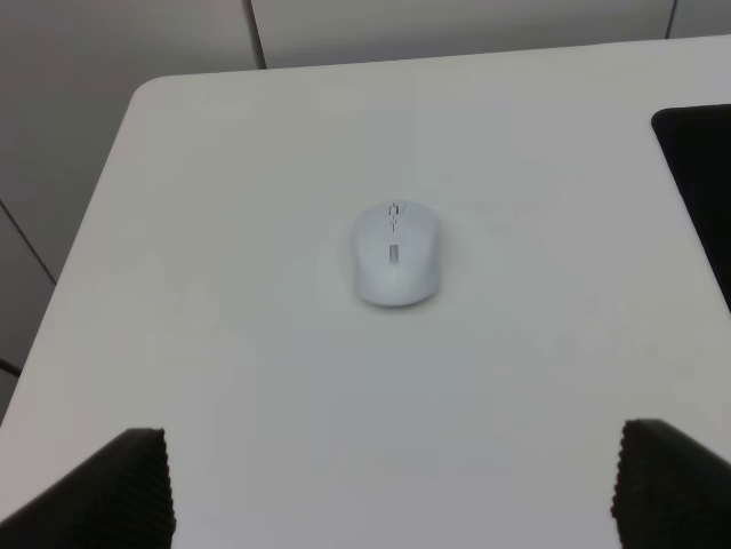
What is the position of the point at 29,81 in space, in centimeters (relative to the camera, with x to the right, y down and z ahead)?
(-32.0, -18.4, 65.3)

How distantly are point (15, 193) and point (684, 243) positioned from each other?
663 mm

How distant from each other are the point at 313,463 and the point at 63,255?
22.85 inches

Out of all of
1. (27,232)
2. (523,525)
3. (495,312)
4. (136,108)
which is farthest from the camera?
(27,232)

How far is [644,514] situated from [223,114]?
521mm

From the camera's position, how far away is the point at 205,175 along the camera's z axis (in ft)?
1.722

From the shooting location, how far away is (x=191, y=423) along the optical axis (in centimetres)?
39.3

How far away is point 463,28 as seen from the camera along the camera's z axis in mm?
637

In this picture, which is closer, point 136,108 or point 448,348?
point 448,348

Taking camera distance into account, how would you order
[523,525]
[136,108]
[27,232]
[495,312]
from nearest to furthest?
[523,525]
[495,312]
[136,108]
[27,232]

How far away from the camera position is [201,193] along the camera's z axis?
20.16 inches

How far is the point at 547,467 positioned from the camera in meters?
0.368

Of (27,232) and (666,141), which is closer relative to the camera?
(666,141)

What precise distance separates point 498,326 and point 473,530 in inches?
4.98

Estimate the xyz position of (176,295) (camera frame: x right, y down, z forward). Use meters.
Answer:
(-0.127, 0.011, 0.452)

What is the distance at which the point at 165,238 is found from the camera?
0.485 meters

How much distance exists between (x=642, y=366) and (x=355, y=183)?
0.771ft

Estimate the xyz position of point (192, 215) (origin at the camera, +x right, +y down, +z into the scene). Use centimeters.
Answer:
(-12.9, -4.5, 49.9)

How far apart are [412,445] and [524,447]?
0.060 m

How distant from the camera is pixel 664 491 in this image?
101mm

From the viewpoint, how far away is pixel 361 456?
376mm

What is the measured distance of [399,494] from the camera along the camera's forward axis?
0.362 m

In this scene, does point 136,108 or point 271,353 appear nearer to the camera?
point 271,353
